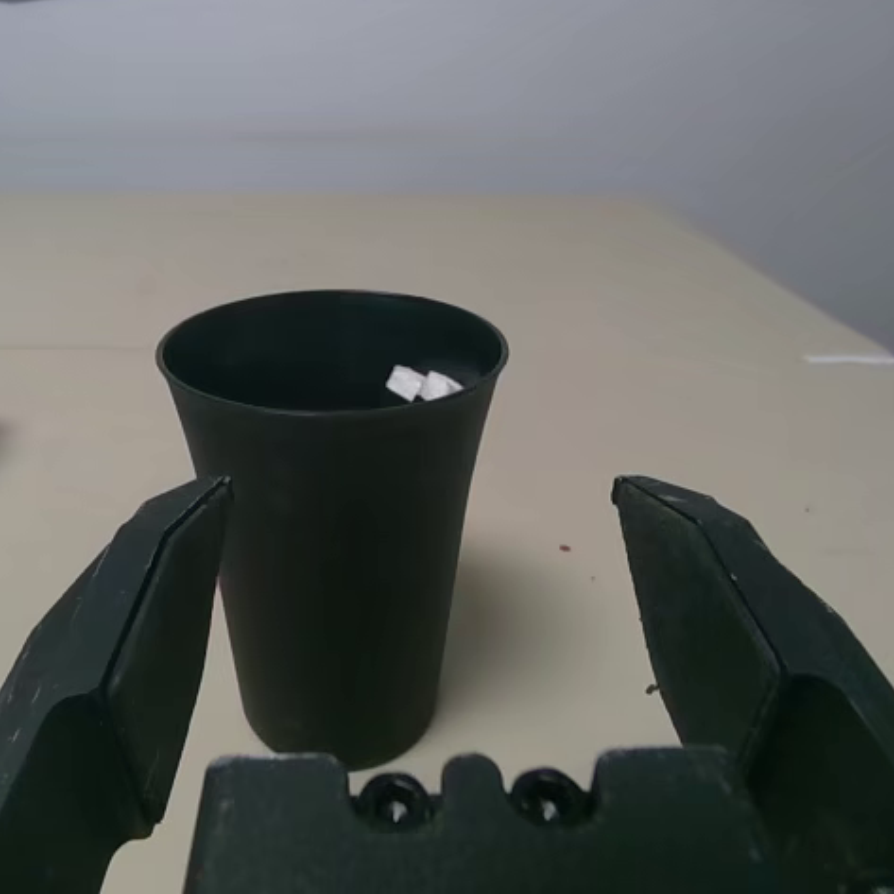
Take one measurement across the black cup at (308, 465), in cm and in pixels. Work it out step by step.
Physical size ≈ 13.0 cm
Opposite edges: (254, 729), (345, 292)
Apparent size = √((345 - 254)² + (729 - 292)²) = 446 px
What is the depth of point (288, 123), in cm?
122.6
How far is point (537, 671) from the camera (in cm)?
24.3
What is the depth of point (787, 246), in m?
1.295
